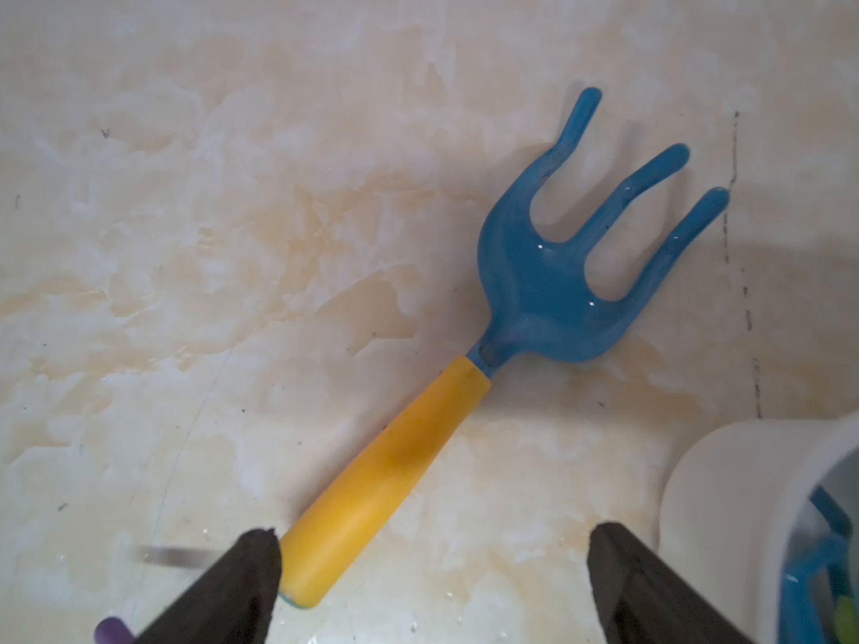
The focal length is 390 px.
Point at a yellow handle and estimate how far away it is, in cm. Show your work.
Pixel: (325, 540)
Endpoints: (354, 459), (403, 500)
Size in the image = sqrt((403 - 354)^2 + (500 - 459)^2) = 64 px
Actual size: about 2.3 cm
Depth = focal length * actual size / size in the image = 390 * 2.3 / 64 = 14.0 cm
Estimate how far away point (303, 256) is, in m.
0.170
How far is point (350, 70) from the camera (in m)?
0.179
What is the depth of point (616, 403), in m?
0.163
